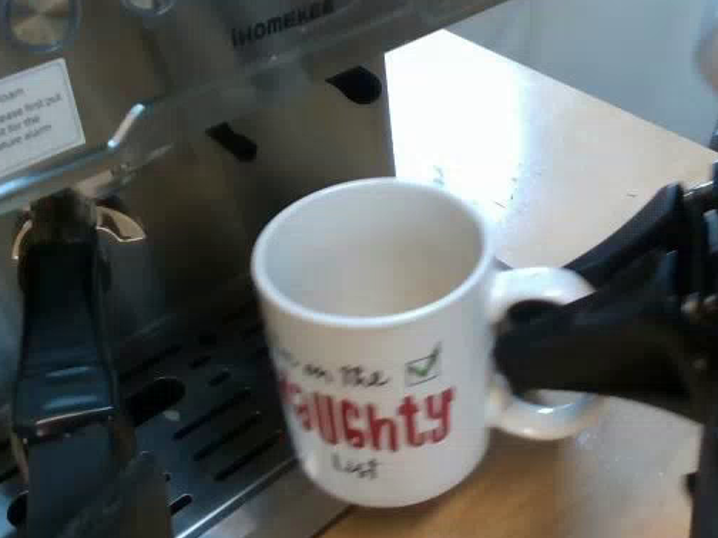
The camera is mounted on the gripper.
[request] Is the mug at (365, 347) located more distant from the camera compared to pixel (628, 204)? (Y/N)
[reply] N
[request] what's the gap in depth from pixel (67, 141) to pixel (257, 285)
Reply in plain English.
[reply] Around 5.5 centimeters deeper.
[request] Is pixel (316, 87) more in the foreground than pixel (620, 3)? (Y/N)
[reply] Y
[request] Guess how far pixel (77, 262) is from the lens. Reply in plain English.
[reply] Its depth is about 25.8 centimeters.
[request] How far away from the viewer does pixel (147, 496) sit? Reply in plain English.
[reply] Roughly 10.9 centimeters.
